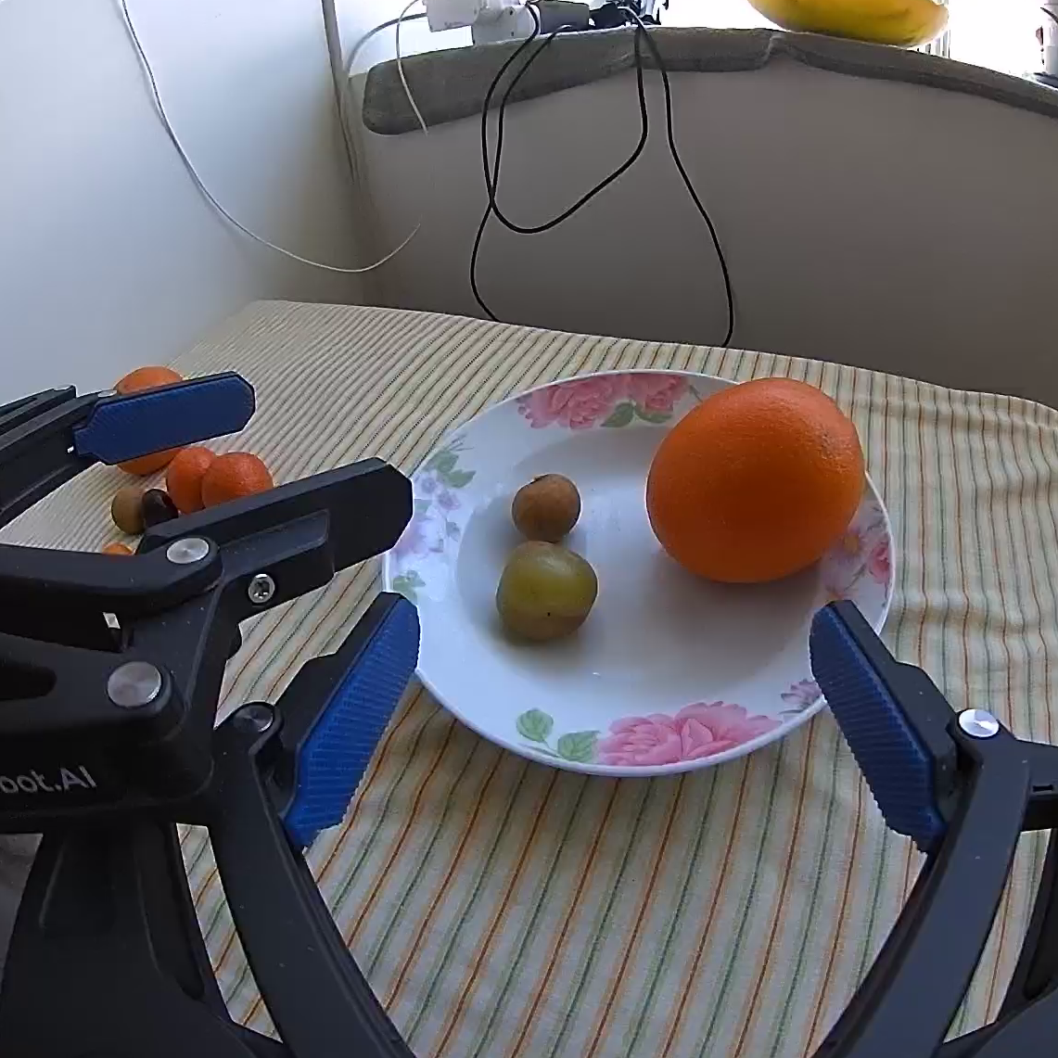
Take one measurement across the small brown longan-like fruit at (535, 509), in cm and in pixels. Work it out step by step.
Real span ≈ 2.6 cm
Opposite edges: (511, 509), (580, 509)
Apparent span = 580 − 511 = 69 px
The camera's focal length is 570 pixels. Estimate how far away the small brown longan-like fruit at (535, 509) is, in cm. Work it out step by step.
Depth = focal length × real span ÷ apparent span = 570 × 2.6 ÷ 69 = 21.5 cm
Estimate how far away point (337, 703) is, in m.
0.075
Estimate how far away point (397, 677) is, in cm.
9.8
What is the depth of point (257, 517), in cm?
8.3
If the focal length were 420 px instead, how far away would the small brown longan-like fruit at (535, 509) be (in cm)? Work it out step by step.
Depth = focal length × real span ÷ apparent span = 420 × 2.6 ÷ 69 = 15.8 cm
